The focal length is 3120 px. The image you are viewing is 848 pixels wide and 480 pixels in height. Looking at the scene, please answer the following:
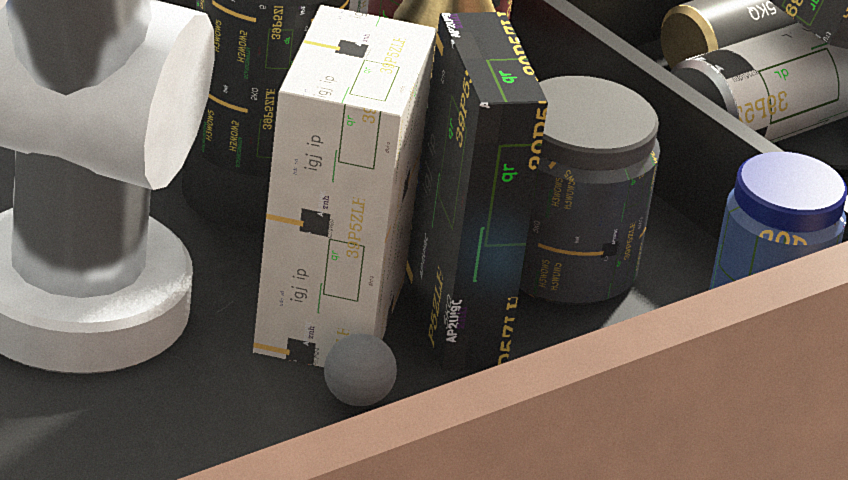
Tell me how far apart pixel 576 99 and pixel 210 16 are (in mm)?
215

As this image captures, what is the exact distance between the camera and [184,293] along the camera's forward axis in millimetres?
1729

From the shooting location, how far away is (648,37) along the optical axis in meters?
2.06

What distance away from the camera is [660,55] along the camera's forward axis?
2.06 m

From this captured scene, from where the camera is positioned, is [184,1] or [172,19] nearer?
[172,19]

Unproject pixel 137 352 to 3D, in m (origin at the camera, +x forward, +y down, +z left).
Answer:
(1.712, 0.062, 0.157)

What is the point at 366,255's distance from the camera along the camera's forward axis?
169.1cm

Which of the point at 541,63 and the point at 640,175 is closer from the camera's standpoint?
the point at 640,175

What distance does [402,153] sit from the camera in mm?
1679

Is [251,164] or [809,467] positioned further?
[251,164]

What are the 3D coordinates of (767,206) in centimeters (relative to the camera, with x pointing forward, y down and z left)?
(167.8, -1.8, -18.4)

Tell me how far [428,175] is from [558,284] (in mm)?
105

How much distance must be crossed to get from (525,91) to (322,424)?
0.21m

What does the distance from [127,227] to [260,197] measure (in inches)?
5.74

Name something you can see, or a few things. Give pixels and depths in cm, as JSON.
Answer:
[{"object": "jar", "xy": [590, 191], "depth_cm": 176.3}]

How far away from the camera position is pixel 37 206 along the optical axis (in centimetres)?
168.3

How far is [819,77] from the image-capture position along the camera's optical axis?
193.4cm

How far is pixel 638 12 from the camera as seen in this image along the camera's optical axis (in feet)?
6.71
